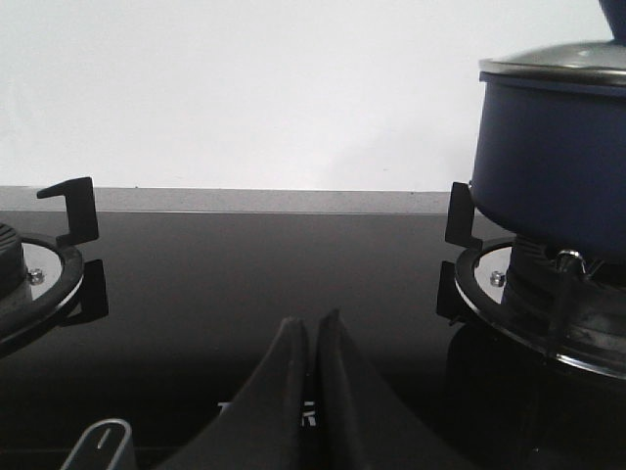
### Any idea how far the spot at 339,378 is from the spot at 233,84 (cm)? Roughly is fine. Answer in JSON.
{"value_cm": 48}

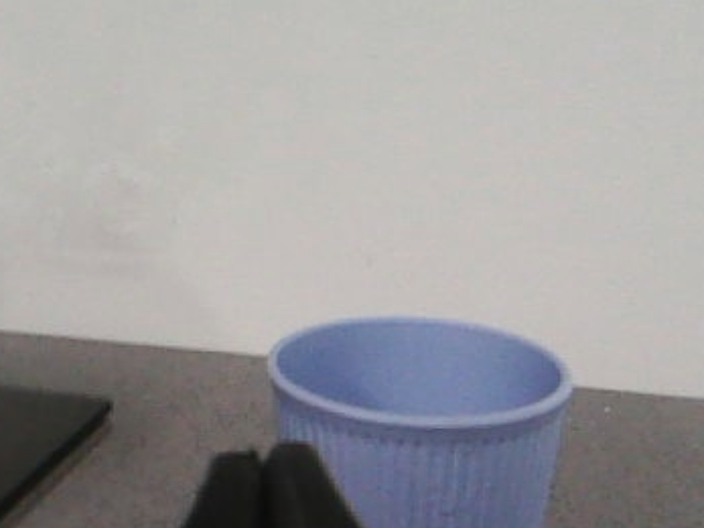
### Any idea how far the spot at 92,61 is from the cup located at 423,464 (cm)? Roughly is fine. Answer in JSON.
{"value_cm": 41}

